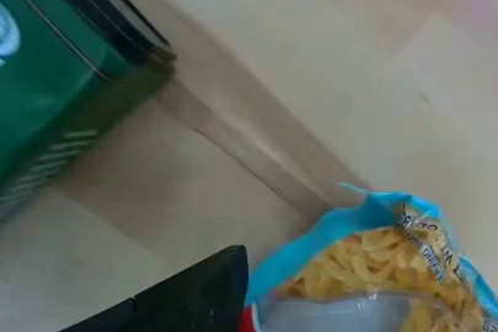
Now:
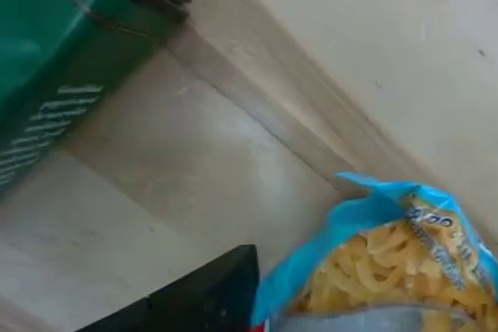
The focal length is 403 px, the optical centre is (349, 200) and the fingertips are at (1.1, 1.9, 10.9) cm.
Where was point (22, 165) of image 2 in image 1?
[19, 201]
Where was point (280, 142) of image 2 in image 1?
[252, 174]
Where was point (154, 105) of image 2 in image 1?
[140, 145]
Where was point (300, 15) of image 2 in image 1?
[270, 69]
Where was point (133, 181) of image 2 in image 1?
[120, 212]
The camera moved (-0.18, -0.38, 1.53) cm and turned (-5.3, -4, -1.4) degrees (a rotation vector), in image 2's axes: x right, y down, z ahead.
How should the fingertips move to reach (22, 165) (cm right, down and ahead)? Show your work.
Match in image 1: (19, 201)
Lens distortion: small
With the camera's turn undone = (19, 201) rotated by (5.3, 4, 1.4) degrees = (63, 157)
Disparity in x = 63 − 22 = 41 px
Pixels from centre = 63 − 349 = -286 px
Depth = (focal length × move right − pixels from centre × move ahead) ÷ disparity = (403 × (-0.18) − (-286) × 1.53) ÷ 41 = (-72.54 − (-437.58)) ÷ 41 = 365.04 ÷ 41 = 8.9 cm
Right of the camera ≈ -7.4 cm
Down from the camera ≈ -0.8 cm
From the fingertips = (right, down, depth) − fingertips = (-7.4, -0.8, 8.9) − (1.1, 1.9, 10.9) = (-8.5, -2.7, -2.0) cm
Would closing now pinch that exact spot? no
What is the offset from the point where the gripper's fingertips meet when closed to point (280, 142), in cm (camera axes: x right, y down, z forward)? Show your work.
Match in image 1: (252, 174)
Lens distortion: small
With the camera's turn undone = (252, 174) rotated by (5.3, 4, 1.4) degrees = (282, 135)
Disparity in y = 135 − 142 = -7 px, too small to triangulate
Estimated depth ≈ 10.4 cm
Right of the camera = (x − centre x) × depth ÷ focal length = (280 − 349) × 10.4 ÷ 403 = -1.8 cm
Down from the camera = (y − centre y) × depth ÷ focal length = (142 − 200) × 10.4 ÷ 403 = -1.5 cm
From the fingertips = (right, down, depth) − fingertips = (-1.8, -1.5, 10.4) − (1.1, 1.9, 10.9) = (-2.9, -3.4, -0.5) cm
Would closing now pinch that exact spot? no
